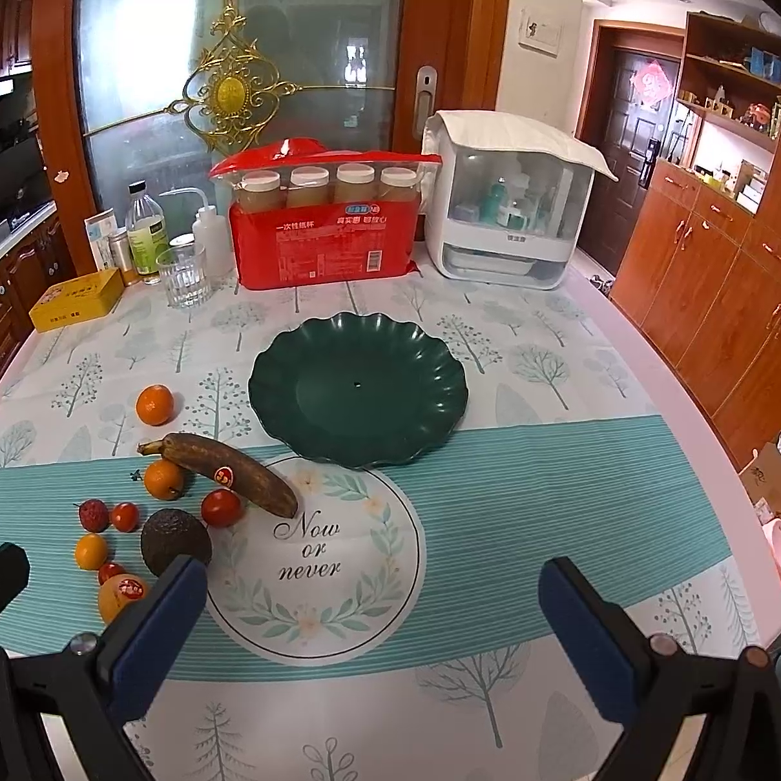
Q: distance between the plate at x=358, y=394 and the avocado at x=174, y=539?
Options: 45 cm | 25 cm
25 cm
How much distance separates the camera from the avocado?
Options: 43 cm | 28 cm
28 cm
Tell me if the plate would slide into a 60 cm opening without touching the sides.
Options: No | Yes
Yes
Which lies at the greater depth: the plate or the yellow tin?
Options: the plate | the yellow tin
the yellow tin
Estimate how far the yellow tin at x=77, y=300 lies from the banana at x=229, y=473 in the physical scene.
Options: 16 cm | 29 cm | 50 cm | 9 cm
50 cm
